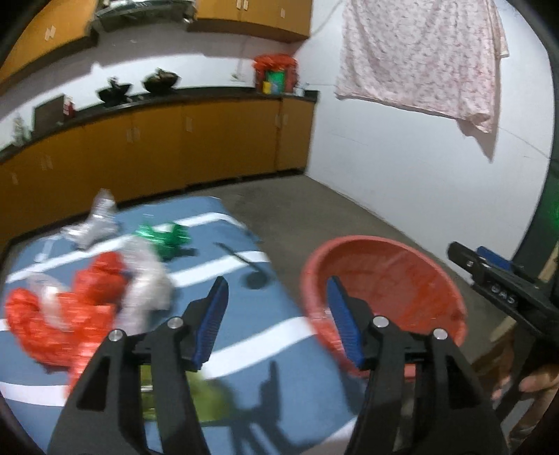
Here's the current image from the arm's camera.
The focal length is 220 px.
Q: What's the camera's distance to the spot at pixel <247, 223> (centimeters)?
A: 129.5 centimeters.
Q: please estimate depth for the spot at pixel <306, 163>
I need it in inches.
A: 79.0 inches.
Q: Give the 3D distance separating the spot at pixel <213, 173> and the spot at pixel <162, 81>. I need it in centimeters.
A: 85.3 centimeters.
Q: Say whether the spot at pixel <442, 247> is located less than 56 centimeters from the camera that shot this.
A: No.
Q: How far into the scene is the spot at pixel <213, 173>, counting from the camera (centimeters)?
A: 158.3 centimeters.
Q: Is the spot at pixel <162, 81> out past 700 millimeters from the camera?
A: Yes.
